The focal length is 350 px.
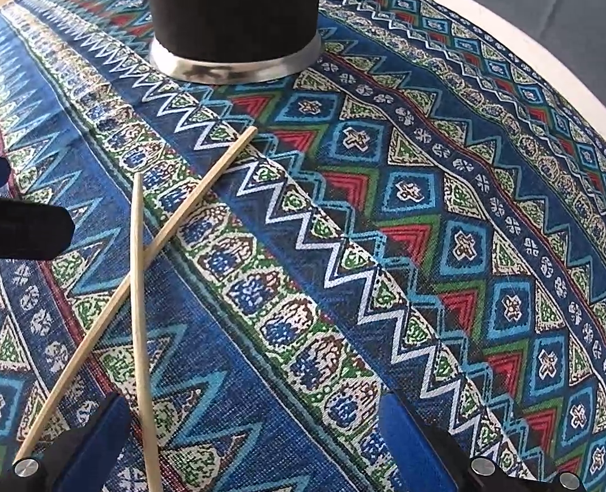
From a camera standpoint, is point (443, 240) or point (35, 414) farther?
point (443, 240)

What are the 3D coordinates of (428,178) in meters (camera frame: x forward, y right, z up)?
(0.170, 0.065, 0.036)

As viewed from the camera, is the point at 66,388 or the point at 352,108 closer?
the point at 66,388

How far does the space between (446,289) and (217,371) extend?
10.0 centimetres

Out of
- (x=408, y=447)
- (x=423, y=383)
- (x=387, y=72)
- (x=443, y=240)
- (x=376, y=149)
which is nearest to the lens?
(x=408, y=447)

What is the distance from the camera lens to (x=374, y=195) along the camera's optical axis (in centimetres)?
16.1

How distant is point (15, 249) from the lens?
78 mm

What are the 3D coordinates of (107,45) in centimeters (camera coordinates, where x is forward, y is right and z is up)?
(21.0, -14.2, 16.6)

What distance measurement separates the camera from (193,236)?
0.455 feet

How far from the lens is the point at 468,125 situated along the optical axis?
0.199m

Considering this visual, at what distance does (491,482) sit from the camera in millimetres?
61

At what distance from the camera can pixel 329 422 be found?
0.367ft

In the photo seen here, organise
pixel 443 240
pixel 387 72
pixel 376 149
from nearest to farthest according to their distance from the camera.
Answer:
1. pixel 443 240
2. pixel 376 149
3. pixel 387 72

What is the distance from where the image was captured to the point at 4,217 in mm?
72

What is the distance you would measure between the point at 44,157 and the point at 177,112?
3.16 inches

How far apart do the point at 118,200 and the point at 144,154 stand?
0.096ft

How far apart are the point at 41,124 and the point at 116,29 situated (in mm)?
123

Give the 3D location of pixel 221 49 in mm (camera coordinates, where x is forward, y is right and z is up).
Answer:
(174, -41, 115)

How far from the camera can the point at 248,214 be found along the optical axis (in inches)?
5.74

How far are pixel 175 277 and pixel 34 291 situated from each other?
68 millimetres

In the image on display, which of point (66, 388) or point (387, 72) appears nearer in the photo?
point (66, 388)

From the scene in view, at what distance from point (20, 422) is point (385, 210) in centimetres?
18.5

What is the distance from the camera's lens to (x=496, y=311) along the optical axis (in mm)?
141
